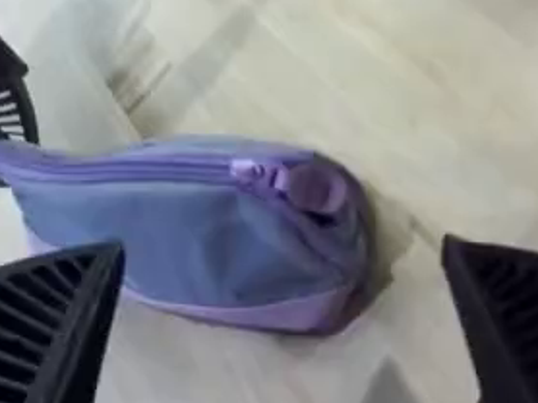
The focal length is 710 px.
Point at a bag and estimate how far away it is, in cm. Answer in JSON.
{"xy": [235, 214], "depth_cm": 28.5}
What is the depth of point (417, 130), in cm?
35.4
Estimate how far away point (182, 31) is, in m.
0.476
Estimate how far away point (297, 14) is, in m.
0.429
